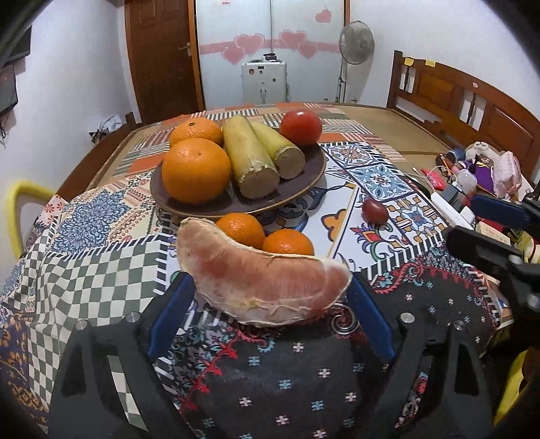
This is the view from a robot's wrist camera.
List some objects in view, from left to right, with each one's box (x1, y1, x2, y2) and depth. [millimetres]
- dark brown plate: [150, 145, 326, 219]; 186 mm
- large orange fruit: [162, 138, 231, 205]; 152 mm
- large orange fruit: [169, 118, 223, 147]; 208 mm
- large orange fruit: [216, 213, 265, 249]; 129 mm
- yellow sugarcane piece: [223, 115, 280, 199]; 166 mm
- yellow sugarcane piece: [251, 121, 305, 179]; 195 mm
- large orange fruit: [262, 229, 314, 256]; 124 mm
- red tomato: [279, 110, 322, 147]; 210 mm

